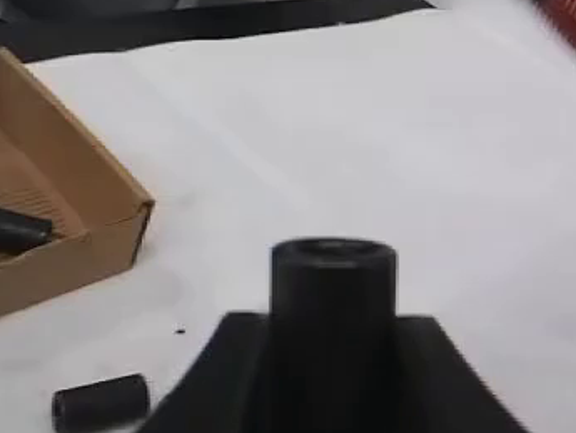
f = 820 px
Give me the range from the camera to the black cylindrical sleeve at (334, 291). Use a full sentence.
Seen from the camera, the black cylindrical sleeve at (334, 291) lies at a depth of 9.7 cm.
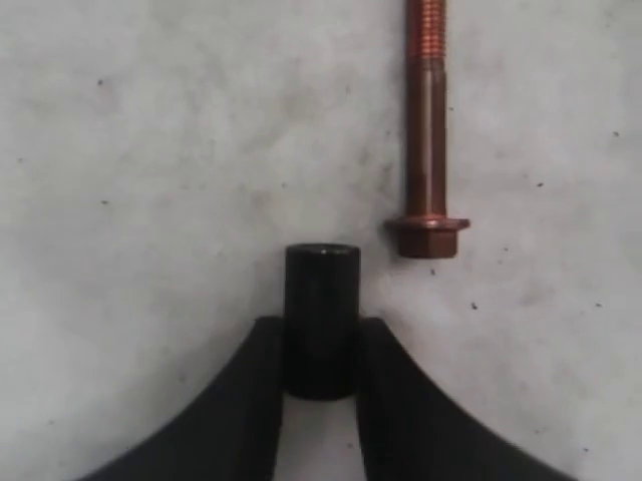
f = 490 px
Give me the range from the camera to the black sleeve at (322, 301). Use a full sentence.
Seen from the camera, the black sleeve at (322, 301) lies at a depth of 10.8 cm.
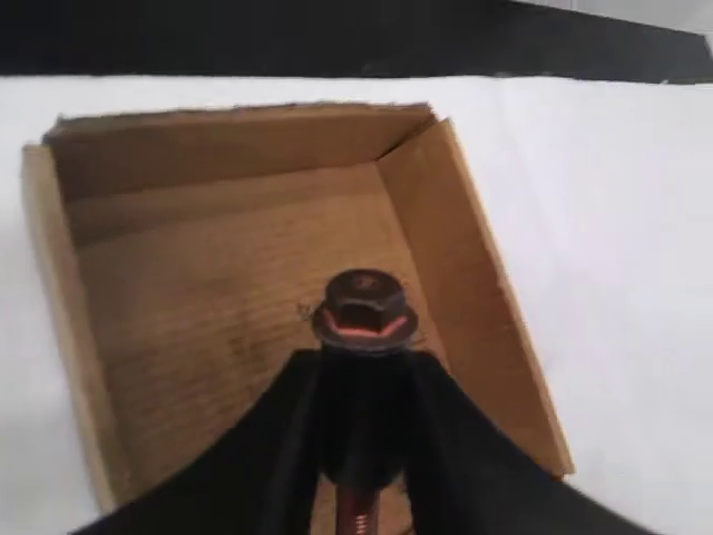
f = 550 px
Give me the range from the camera to the cardboard box at (224, 223). Use a full sentence.
Seen from the camera, the cardboard box at (224, 223) lies at a depth of 20.7 cm.
